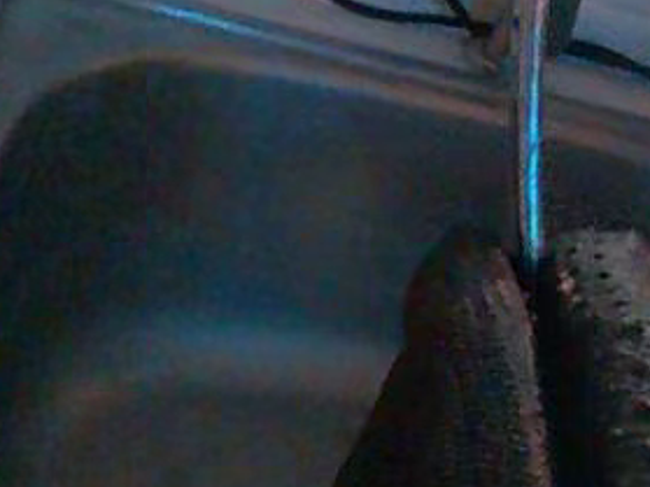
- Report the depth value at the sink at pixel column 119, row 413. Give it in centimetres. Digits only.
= 44.5
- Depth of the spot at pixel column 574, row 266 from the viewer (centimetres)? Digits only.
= 8.6
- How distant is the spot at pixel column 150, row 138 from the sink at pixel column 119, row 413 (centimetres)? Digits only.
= 13.0
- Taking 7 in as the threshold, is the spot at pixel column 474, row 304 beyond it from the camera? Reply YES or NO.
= NO
